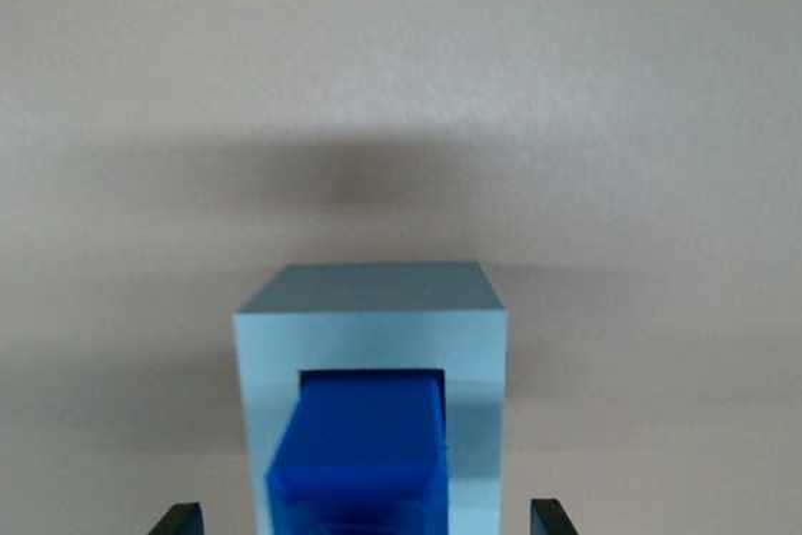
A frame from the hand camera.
From the hand camera, give the blue block at column 358, row 477's vertical offset from the gripper centerline. In cm, please.
Answer: 1.4cm up
Give the lateral move that would center the gripper on the blue block at column 358, row 477. In cm, please.
Answer: 0.2cm to the left
